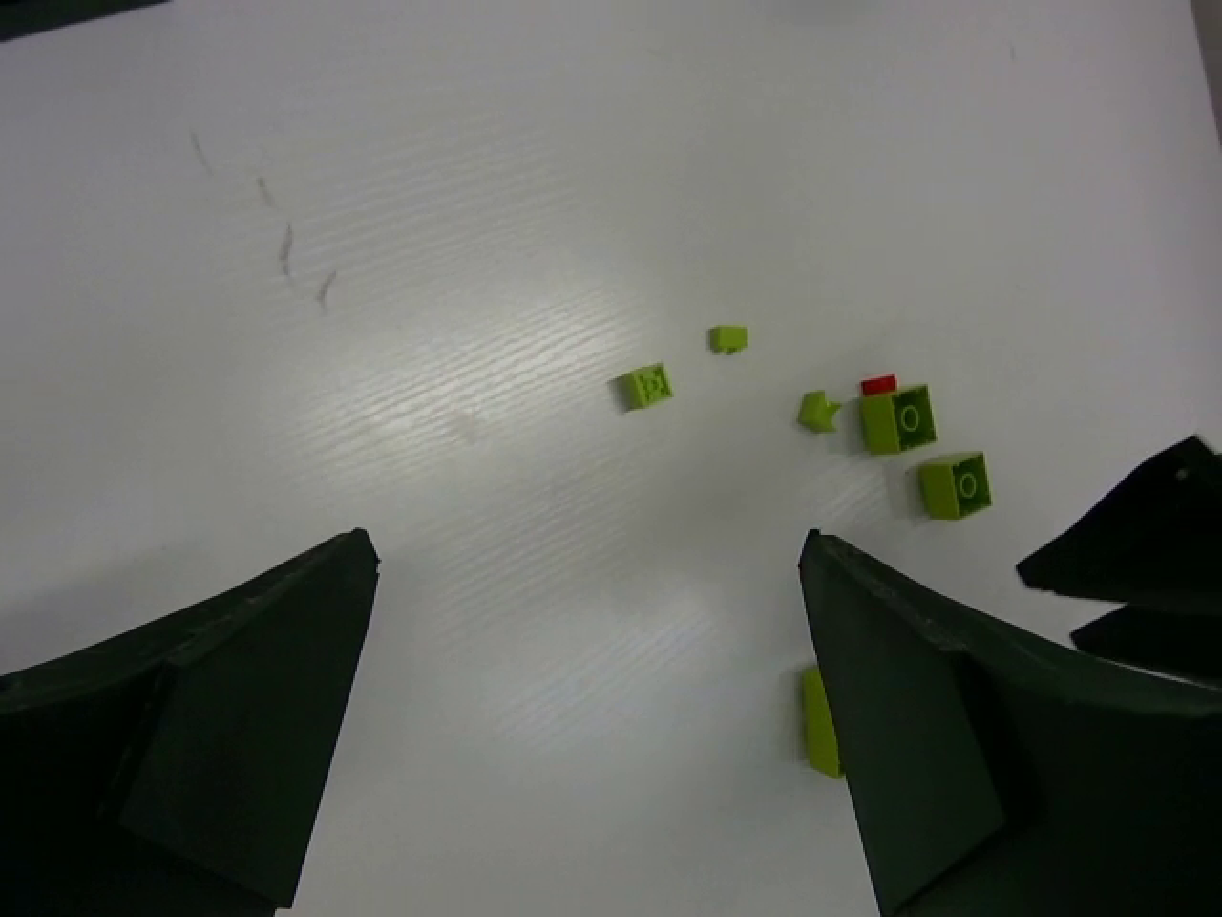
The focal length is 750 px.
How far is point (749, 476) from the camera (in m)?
0.36
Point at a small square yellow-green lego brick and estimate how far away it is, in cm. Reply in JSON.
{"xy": [646, 383], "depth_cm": 32.0}
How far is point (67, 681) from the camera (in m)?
0.08
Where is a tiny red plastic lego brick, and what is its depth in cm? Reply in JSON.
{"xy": [871, 386], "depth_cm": 39.9}
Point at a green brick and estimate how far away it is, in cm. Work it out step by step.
Position in the image: (957, 491)
Edges: (922, 493), (988, 480)
Apparent span = sqrt((988 - 922)^2 + (493 - 480)^2) = 67 px
True span: about 3.9 cm
Distance from the camera = focal length * true span / apparent span = 750 * 3.9 / 67 = 43.7 cm
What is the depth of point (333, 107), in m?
0.27
